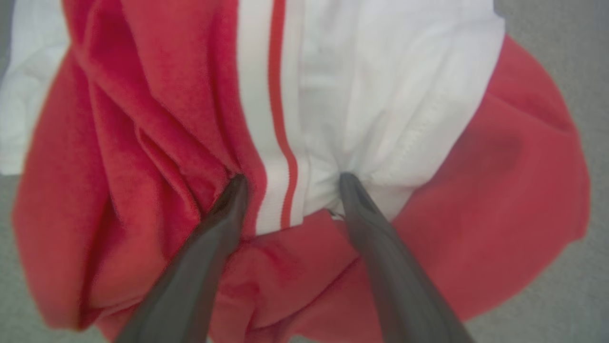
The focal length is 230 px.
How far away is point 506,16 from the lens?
0.11 metres

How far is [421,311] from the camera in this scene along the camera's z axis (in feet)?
0.18

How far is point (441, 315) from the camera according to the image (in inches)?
2.04

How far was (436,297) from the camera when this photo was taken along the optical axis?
0.183 ft

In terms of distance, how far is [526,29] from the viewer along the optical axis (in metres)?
0.11

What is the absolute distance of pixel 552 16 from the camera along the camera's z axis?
0.11m

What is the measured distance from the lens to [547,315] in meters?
0.11

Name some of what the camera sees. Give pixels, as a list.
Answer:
- white sleeve [380, 95]
- garment [476, 191]
